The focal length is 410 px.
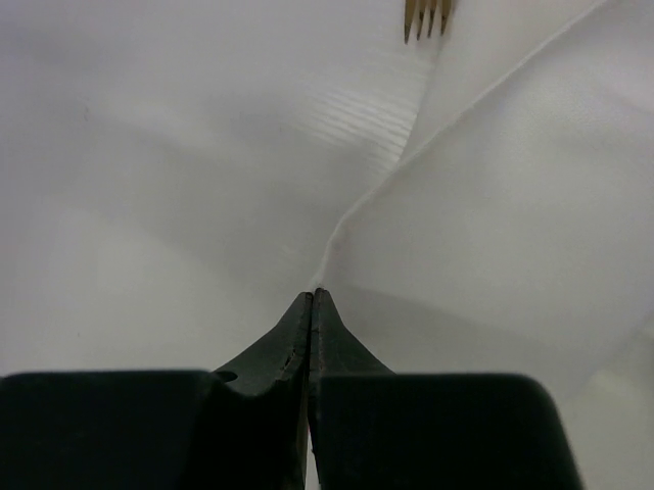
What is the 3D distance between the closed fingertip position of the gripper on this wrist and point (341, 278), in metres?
0.09

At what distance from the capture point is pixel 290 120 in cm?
24.9

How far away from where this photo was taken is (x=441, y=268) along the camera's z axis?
0.699 ft

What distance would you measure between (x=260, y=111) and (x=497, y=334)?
0.19m

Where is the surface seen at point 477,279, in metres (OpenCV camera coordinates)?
(0.076, 0.016, 0.206)

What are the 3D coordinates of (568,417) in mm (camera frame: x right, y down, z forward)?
(118, 84, 197)

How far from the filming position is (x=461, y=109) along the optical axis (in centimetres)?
20.6

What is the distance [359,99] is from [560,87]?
0.10 m

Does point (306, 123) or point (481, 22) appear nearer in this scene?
point (481, 22)

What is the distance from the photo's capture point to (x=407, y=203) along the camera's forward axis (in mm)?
218

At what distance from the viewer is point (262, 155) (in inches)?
10.25

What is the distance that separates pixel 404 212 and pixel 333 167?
5.2cm

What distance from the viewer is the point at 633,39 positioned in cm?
17.2

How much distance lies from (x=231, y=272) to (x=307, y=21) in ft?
0.54

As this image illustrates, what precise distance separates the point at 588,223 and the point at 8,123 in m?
0.47

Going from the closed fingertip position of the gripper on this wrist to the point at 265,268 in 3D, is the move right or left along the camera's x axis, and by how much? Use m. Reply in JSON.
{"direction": "left", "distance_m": 0.037}

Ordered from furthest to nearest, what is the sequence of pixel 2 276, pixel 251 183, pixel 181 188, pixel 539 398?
pixel 2 276
pixel 181 188
pixel 251 183
pixel 539 398

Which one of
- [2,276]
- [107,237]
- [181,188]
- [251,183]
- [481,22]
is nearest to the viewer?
[481,22]

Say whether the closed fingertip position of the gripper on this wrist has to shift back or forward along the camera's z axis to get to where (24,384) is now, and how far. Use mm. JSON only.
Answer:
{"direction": "back", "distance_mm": 115}

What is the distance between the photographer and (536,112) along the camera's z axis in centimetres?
19.1

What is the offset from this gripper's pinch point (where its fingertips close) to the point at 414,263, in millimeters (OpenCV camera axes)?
(51, -11, 70)

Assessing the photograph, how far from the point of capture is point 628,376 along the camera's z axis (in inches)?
7.30

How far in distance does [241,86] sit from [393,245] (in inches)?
5.68

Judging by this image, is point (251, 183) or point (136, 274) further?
point (136, 274)

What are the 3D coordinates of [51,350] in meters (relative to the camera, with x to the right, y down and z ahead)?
(-0.261, 0.097, 0.376)

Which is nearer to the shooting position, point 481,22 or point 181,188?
point 481,22

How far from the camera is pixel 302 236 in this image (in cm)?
25.3
